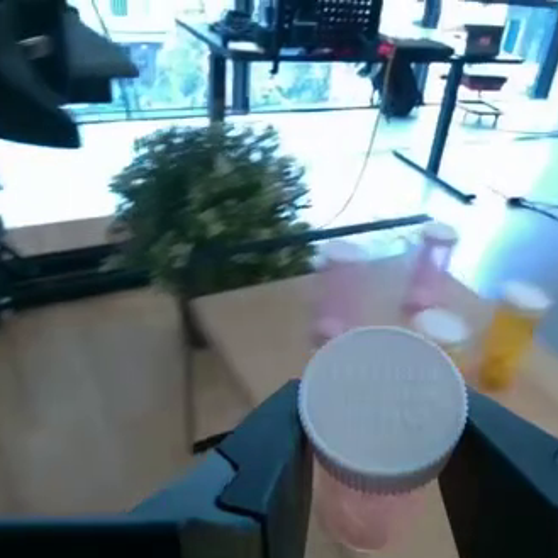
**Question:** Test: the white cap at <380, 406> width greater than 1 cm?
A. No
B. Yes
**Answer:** B

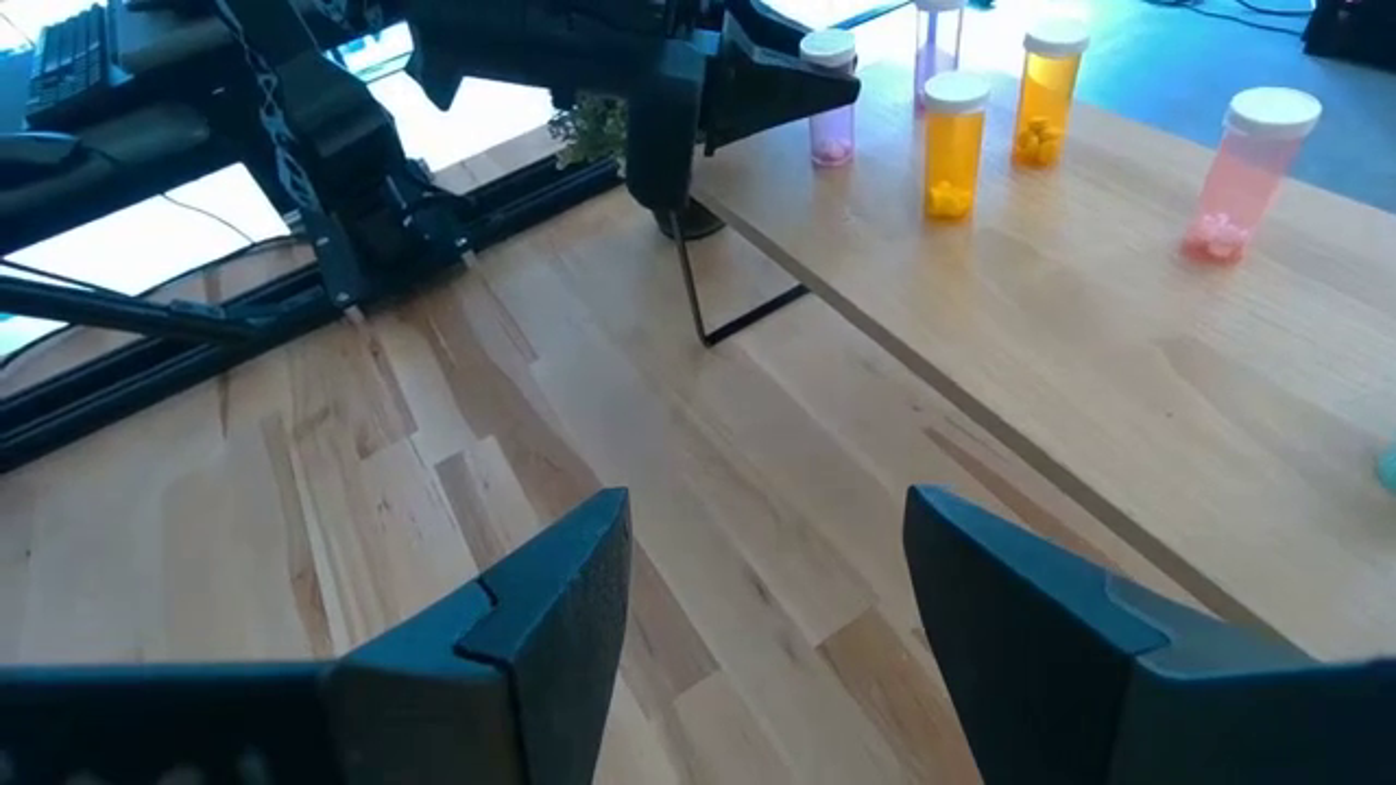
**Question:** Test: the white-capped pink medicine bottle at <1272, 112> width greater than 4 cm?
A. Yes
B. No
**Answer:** B

